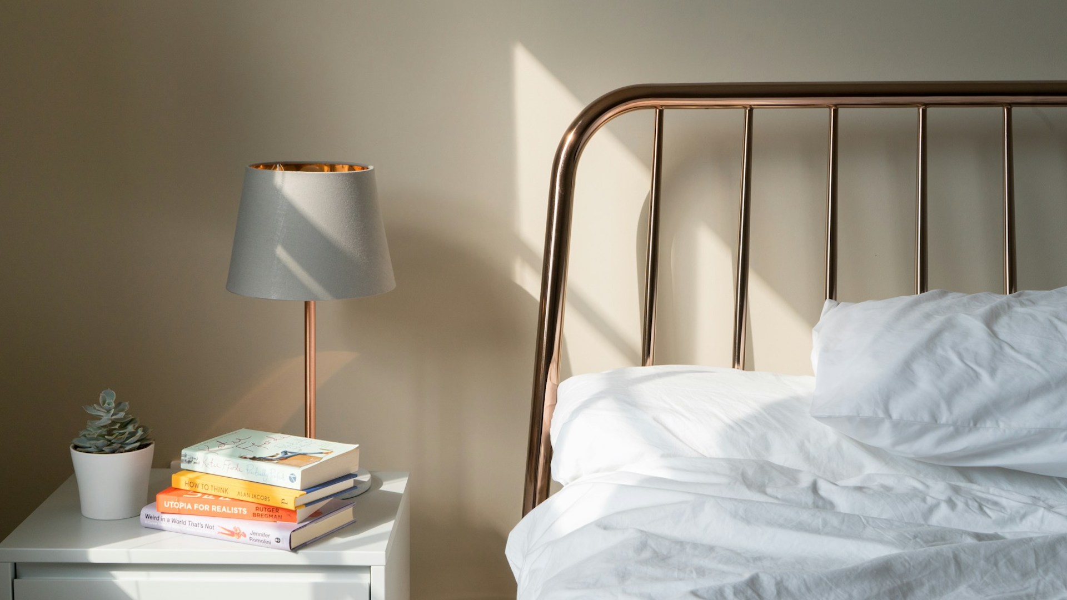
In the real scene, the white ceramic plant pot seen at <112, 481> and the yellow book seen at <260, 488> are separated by 0.20 m, point to point.
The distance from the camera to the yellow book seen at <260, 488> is 1.39 m.
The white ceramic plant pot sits 1.44 m from the camera.
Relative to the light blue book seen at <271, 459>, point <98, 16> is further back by 0.24 m.
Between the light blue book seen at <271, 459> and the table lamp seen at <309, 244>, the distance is 0.27 m.
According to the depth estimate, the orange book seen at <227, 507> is 1.40 m from the camera.
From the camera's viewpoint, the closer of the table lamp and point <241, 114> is the table lamp.
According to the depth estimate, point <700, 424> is 1.39 m from the camera.
